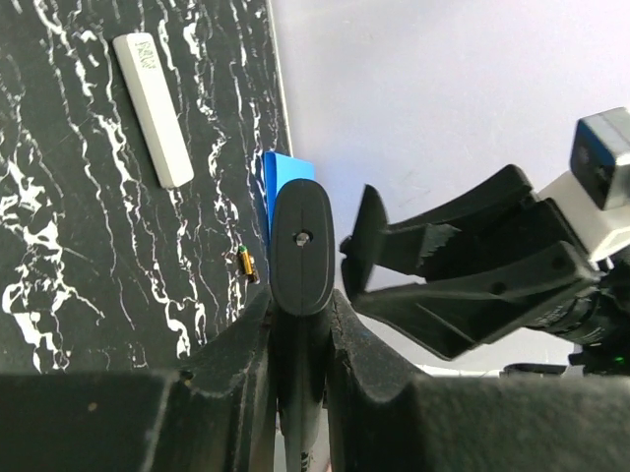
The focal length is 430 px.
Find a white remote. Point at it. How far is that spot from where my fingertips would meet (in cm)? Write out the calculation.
Where the fingertips would meet: at (301, 290), depth ~ 14.9 cm
White remote: at (134, 46), depth ~ 39.5 cm
Ahead = object depth - fingertip depth = 39.5 - 14.9 = 24.6 cm
Right of the fingertips ~ -16.1 cm
Down from the fingertips ~ -19.9 cm
Total distance = sqrt(ahead**2 + right**2 + down**2) = sqrt(24.6**2 + (-16.1)**2 + (-19.9)**2) = 35.5 cm
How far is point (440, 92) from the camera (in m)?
0.71
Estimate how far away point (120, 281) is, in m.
0.40
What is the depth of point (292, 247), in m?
0.10
